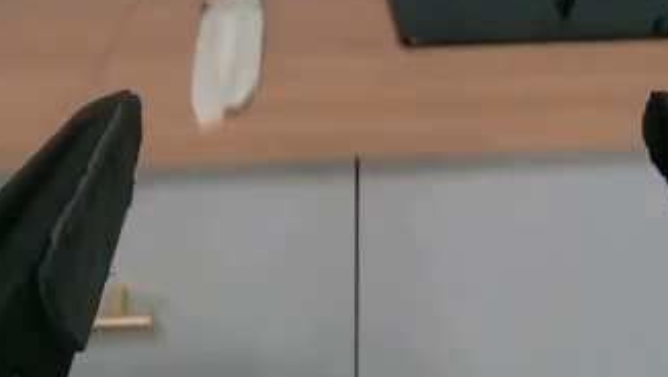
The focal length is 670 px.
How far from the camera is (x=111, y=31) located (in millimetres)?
416

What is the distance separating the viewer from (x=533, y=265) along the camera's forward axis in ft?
1.612

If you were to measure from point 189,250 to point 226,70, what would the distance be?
141mm

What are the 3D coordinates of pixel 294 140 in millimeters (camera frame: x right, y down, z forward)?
(-22, -27, 362)

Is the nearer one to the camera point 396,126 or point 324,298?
point 396,126

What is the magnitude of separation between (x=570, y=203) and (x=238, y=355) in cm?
27.7

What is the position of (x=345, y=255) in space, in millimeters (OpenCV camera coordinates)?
(7, 45, 463)

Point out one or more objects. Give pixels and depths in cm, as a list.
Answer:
- knife [228,56]: 35.9 cm

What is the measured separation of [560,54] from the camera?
39.8 centimetres

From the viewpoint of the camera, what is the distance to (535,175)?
0.421 metres

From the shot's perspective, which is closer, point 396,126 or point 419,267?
point 396,126

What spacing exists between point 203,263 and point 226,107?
5.57 inches

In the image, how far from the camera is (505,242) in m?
0.470

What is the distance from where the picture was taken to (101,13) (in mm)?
434

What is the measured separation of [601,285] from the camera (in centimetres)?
51.5

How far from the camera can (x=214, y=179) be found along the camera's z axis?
15.77 inches

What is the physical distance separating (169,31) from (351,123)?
14.2 cm
